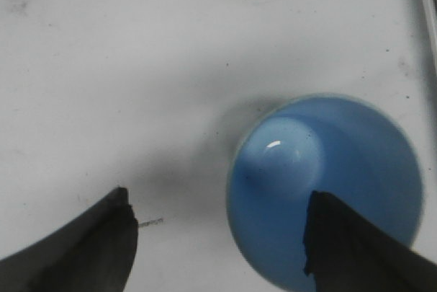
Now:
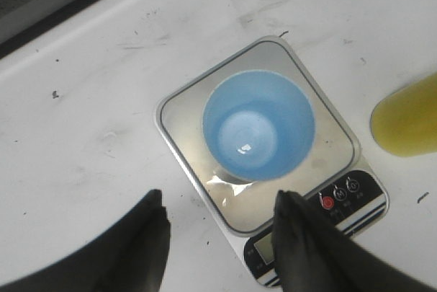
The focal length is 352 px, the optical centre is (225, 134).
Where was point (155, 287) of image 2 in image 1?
on the gripper
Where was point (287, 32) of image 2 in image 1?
out of view
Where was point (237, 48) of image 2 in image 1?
out of view
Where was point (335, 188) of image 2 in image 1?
out of view
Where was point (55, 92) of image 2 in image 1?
out of view
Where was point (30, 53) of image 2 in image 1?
out of view
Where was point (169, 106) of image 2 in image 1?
out of view
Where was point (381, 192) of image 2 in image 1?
out of view
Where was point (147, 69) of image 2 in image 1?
out of view
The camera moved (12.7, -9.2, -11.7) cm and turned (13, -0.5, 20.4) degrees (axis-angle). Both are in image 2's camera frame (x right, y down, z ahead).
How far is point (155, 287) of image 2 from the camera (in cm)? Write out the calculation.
In image 1: it moves with the camera, so can't triangulate
Depth ≈ 10.9 cm
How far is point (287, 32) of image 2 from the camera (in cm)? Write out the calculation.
In image 1: out of view, so can't triangulate
Depth ≈ 36.7 cm
